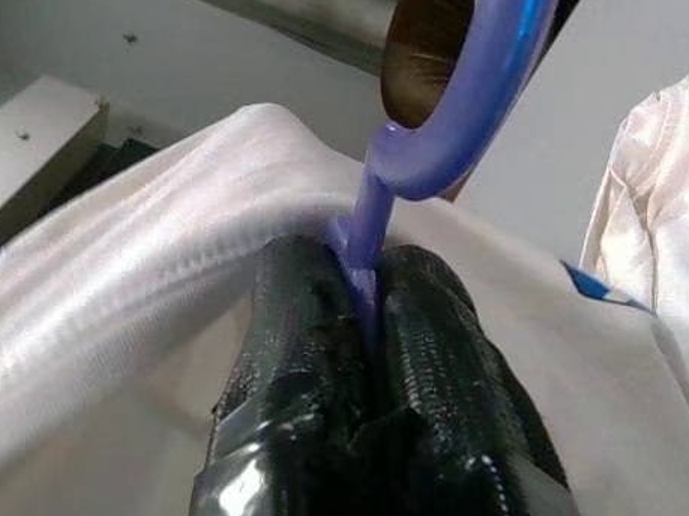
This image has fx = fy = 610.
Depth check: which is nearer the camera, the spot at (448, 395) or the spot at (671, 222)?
The spot at (448, 395)

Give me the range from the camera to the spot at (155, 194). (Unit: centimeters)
15.6 cm

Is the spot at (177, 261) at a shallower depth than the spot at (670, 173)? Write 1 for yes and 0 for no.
1

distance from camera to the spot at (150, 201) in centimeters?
15.2 cm

